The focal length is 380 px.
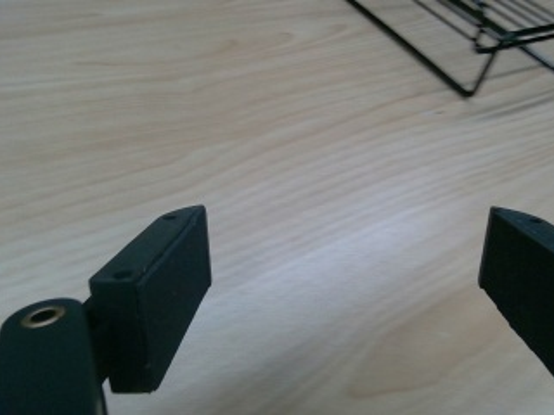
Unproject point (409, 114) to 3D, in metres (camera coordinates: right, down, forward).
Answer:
(0.082, -0.057, 0.226)

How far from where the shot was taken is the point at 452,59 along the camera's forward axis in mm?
274

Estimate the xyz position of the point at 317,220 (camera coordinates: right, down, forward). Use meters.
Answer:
(0.019, 0.006, 0.172)

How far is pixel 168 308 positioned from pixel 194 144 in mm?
133

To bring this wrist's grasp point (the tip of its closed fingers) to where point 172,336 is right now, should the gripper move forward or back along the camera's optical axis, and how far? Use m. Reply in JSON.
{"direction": "back", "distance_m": 0.033}

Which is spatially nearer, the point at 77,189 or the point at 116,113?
the point at 77,189

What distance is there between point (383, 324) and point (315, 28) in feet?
0.76

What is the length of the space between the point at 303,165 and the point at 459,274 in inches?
3.57

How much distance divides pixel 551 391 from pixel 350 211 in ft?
0.34

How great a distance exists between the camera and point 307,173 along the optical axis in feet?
0.62

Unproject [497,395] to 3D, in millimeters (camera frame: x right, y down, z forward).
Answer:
(79, 68, 127)

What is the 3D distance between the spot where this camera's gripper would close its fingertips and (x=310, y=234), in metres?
0.06

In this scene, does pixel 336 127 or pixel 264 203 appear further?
pixel 336 127

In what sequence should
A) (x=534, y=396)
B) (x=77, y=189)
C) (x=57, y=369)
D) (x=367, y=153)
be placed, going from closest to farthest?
(x=57, y=369) < (x=534, y=396) < (x=77, y=189) < (x=367, y=153)

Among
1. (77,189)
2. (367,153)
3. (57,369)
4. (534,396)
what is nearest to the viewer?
(57,369)

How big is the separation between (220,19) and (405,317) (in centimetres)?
24.6

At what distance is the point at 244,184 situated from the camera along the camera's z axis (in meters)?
0.18

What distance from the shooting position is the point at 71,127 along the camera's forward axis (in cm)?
19.9

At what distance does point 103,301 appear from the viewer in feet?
0.22

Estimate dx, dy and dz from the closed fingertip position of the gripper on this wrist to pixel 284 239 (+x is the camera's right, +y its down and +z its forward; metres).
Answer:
(-0.016, 0.006, 0.052)

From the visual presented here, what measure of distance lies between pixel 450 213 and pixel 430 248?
26 millimetres

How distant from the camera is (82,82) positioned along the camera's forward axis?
223 mm

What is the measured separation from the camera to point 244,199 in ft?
0.58

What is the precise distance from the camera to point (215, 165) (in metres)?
0.19

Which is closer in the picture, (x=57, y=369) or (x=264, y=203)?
(x=57, y=369)

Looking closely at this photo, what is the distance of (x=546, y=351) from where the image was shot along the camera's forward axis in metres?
0.07

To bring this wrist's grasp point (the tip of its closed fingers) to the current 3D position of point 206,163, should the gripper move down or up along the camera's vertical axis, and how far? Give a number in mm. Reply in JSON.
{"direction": "up", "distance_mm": 29}
